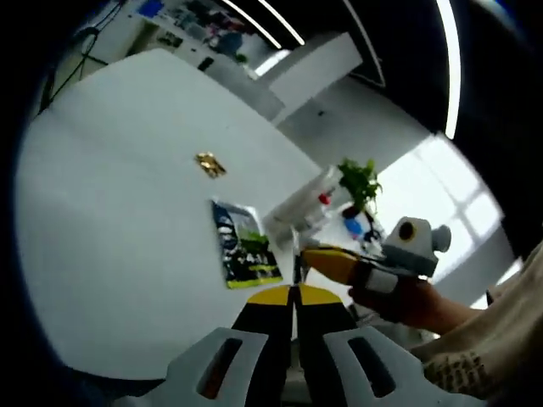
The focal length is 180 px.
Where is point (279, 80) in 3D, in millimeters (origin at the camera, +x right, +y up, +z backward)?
(-143, 1845, -2124)

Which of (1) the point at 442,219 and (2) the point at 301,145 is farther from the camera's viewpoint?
(2) the point at 301,145

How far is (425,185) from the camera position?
77.84 inches

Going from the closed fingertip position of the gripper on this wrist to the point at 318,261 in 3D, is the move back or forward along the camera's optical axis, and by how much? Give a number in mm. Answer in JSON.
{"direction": "forward", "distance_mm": 31}

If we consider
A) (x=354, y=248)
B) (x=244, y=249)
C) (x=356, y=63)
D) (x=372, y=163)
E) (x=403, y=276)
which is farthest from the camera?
(x=356, y=63)

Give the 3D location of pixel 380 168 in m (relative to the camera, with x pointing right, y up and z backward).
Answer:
(1.336, 0.595, -2.363)

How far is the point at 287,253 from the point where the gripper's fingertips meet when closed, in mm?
259

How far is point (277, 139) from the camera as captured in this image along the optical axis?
1005 mm

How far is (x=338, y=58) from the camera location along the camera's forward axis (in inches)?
77.39

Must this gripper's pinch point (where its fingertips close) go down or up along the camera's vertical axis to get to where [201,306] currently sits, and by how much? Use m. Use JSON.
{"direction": "down", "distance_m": 0.061}

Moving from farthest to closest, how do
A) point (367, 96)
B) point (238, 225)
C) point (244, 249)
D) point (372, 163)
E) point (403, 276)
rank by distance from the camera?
point (367, 96)
point (372, 163)
point (238, 225)
point (244, 249)
point (403, 276)

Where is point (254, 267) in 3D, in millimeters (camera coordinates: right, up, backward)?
(-56, -93, -271)

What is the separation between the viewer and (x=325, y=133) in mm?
2891

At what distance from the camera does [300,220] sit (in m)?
0.34

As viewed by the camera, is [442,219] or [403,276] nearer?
[403,276]

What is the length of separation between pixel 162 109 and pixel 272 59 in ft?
16.88

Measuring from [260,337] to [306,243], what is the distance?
114 mm

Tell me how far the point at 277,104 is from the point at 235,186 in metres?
1.82

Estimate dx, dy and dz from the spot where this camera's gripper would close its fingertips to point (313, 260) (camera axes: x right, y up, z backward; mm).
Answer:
(24, 4, -31)

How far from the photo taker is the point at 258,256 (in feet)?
0.97

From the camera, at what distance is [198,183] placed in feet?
0.94

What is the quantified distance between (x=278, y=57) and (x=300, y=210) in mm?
5262

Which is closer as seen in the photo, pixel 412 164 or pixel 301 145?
pixel 412 164

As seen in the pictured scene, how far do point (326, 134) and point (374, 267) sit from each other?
3091mm

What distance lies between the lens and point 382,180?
2.33 m

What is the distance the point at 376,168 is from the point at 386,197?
45.8cm

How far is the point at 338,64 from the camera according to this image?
6.785ft
